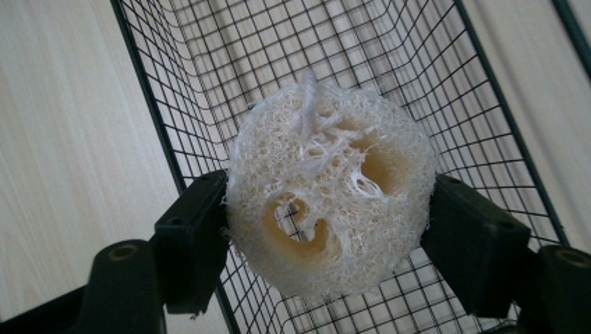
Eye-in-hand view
Provide the 3D position vector of the loofah in the camera's frame, axes x right, y down, z forward, in centimetres. [0.8, 0.1, 6.8]
